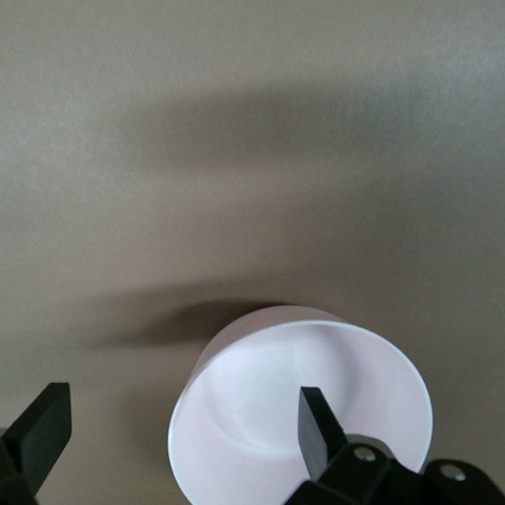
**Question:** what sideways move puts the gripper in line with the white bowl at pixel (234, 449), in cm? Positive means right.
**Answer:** 2.3

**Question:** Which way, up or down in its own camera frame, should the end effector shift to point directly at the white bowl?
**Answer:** down

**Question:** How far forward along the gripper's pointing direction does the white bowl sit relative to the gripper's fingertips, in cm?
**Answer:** 5.3

